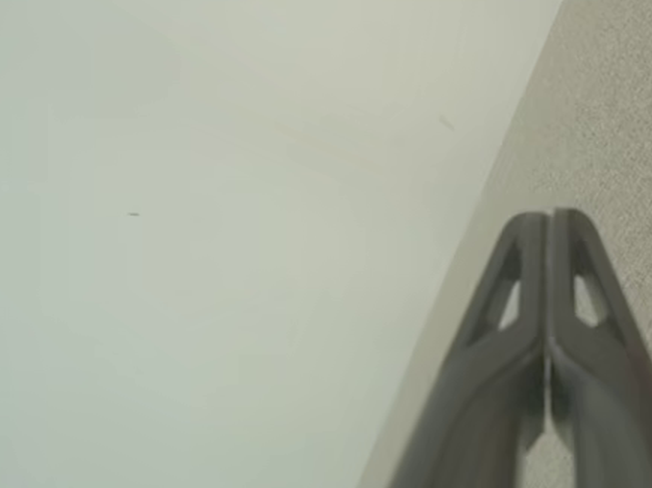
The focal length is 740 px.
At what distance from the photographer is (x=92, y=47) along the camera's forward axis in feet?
2.233

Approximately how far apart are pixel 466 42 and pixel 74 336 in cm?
48.2

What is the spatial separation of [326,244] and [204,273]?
0.389 feet

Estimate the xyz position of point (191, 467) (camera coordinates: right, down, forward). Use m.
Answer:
(-0.139, 0.247, 0.906)

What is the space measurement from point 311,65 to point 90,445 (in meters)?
0.489

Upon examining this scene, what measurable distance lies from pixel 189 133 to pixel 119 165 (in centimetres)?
7.0

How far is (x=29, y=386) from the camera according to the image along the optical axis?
2.806ft

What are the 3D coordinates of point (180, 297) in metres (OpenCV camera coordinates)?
(-0.133, 0.051, 0.801)

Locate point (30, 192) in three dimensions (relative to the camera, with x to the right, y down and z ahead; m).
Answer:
(-0.242, -0.046, 0.740)

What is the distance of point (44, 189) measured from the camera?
73.9 cm

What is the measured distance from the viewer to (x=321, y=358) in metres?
0.821

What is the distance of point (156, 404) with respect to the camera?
2.843ft

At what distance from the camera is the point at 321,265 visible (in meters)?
0.768

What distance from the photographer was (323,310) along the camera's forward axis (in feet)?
2.599

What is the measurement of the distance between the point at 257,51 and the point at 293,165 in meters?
0.107

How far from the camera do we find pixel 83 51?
0.679 meters

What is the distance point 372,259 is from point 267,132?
0.521 feet

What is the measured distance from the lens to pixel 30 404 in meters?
0.863
